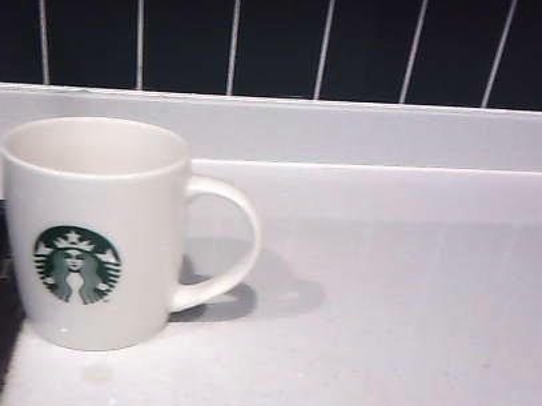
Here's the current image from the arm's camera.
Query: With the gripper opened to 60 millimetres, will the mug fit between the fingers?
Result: Nope
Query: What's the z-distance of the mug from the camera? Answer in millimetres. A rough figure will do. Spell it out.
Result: Two hundred fifty-seven millimetres
